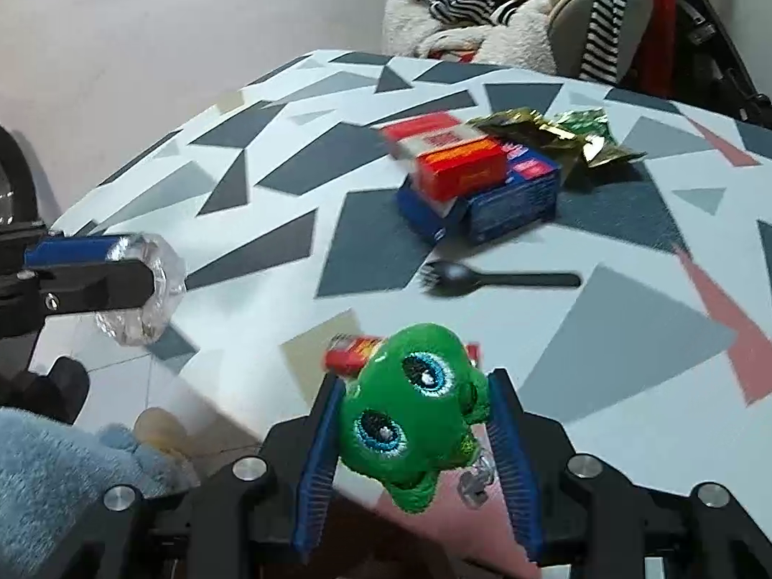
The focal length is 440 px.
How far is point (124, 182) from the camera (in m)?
0.47
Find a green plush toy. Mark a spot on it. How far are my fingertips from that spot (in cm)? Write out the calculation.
Where the fingertips would meet: at (419, 399), depth ≈ 12.9 cm
Green plush toy: at (408, 414), depth ≈ 10.9 cm
Ahead = object depth - fingertip depth = 10.9 - 12.9 = -2.0 cm
Right of the fingertips ≈ -0.3 cm
Down from the fingertips ≈ -0.2 cm
Straight-line distance = sqrt(ahead^2 + right^2 + down^2) = sqrt((-2.0)^2 + (-0.3)^2 + (-0.2)^2) = 2.0 cm
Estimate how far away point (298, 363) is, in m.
0.25
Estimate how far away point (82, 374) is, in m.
0.83
